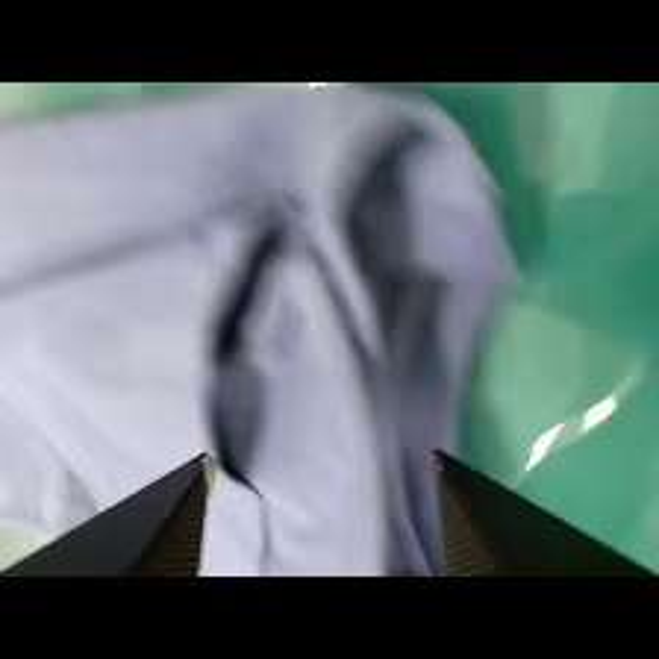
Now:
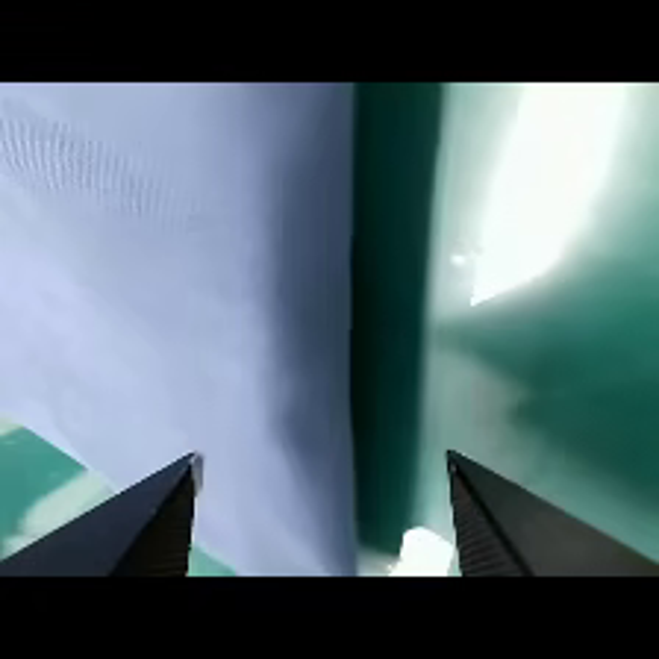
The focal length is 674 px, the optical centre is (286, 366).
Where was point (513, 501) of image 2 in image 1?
on the gripper
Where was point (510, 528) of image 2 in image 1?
on the gripper
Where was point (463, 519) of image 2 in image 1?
on the gripper
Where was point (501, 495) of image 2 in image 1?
on the gripper
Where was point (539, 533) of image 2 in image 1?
on the gripper
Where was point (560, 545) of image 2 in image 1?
on the gripper
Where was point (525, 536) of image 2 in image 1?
on the gripper
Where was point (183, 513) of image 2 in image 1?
on the gripper
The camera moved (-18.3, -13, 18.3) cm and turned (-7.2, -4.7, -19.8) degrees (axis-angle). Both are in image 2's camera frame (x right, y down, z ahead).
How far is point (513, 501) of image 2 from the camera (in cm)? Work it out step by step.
In image 1: it moves with the camera, so can't triangulate
Depth by eye ≈ 13.8 cm
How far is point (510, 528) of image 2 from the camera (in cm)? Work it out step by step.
In image 1: it moves with the camera, so can't triangulate
Depth by eye ≈ 13.0 cm
